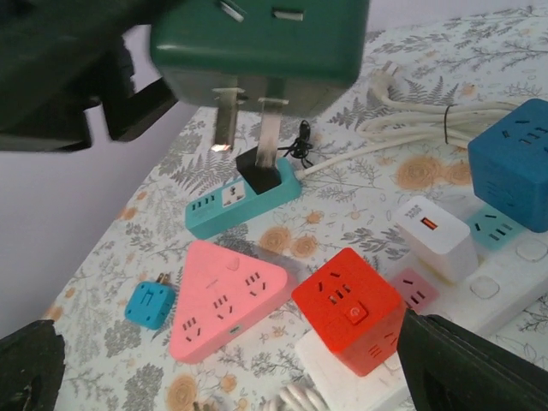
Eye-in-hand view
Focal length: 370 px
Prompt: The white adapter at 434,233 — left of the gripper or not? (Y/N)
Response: N

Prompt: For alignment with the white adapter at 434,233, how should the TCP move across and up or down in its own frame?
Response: 13.7 cm to the right / 5.4 cm down

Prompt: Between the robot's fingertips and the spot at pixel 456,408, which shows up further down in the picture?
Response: the spot at pixel 456,408

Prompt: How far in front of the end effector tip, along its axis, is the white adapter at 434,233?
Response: 15.6 cm

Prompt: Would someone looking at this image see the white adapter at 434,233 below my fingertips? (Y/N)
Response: N

